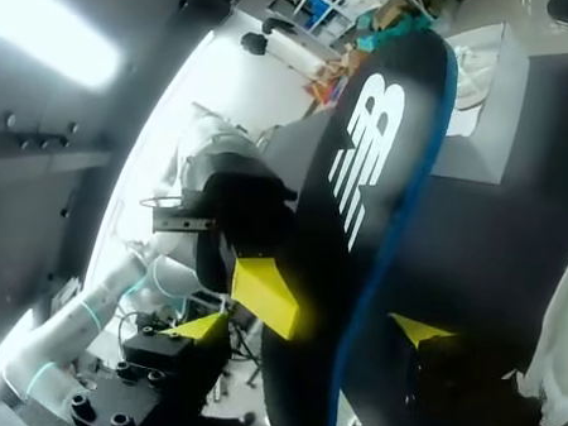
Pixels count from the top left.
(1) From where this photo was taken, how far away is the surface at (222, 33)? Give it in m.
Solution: 3.923 meters
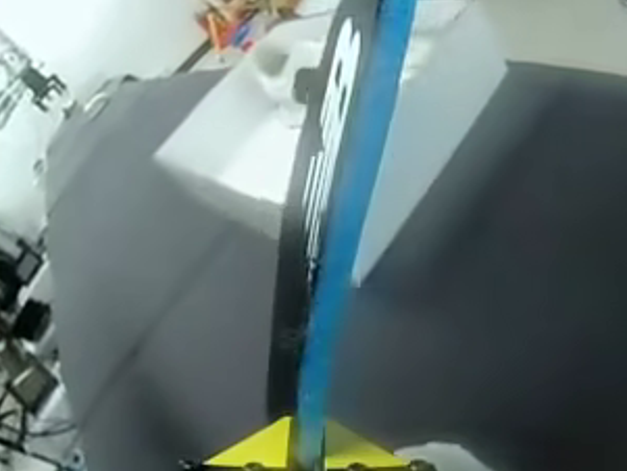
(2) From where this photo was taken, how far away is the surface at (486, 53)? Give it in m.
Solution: 0.390 meters
